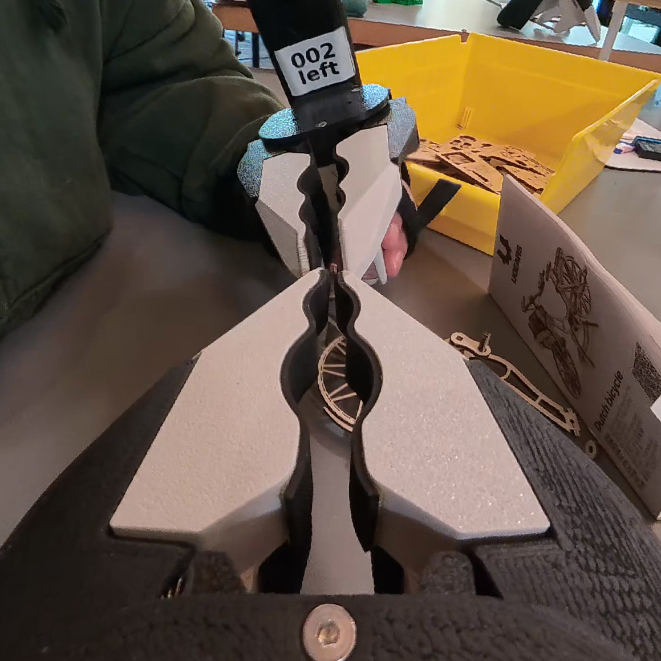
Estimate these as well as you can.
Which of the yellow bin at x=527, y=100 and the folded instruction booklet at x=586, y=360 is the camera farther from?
the yellow bin
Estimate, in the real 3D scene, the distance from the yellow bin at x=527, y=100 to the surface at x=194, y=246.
41.9 cm
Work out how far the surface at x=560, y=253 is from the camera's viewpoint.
22.2 cm
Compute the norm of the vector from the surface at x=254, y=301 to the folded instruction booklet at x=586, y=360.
18.8 cm
